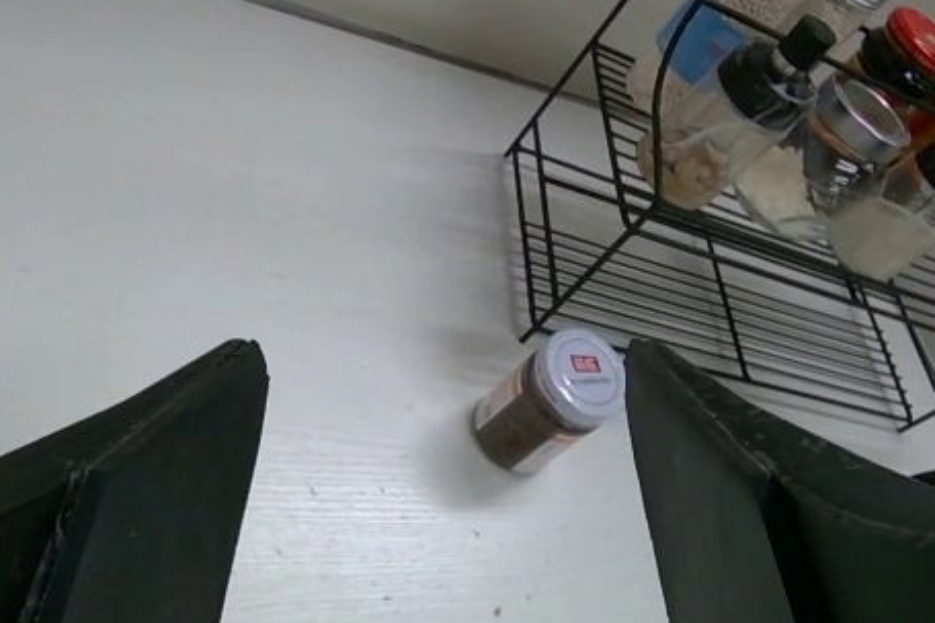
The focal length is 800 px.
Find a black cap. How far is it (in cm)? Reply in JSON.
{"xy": [808, 39], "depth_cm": 45.2}
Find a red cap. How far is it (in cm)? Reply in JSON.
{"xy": [913, 31], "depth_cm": 56.8}
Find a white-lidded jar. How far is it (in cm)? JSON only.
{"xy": [566, 388], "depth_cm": 46.5}
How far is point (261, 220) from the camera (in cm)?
54.6
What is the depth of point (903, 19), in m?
0.572
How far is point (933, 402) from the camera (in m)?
0.819
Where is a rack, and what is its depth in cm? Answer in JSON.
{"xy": [763, 308], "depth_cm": 76.6}
